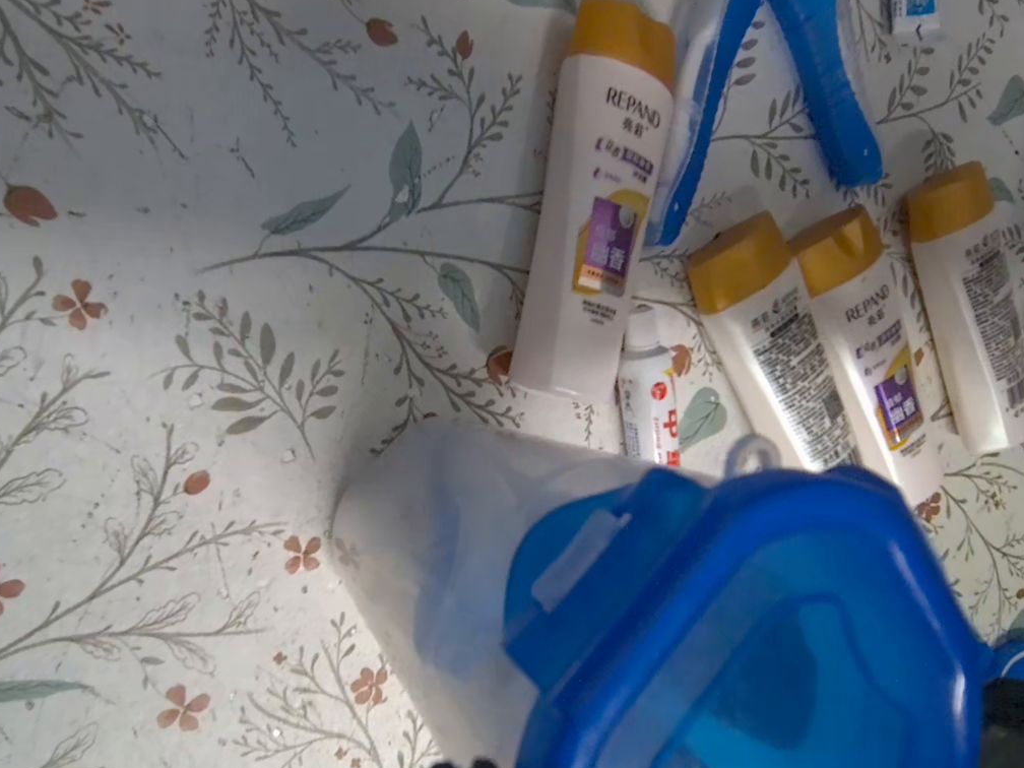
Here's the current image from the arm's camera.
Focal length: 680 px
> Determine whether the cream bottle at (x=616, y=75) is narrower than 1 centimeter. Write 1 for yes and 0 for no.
0
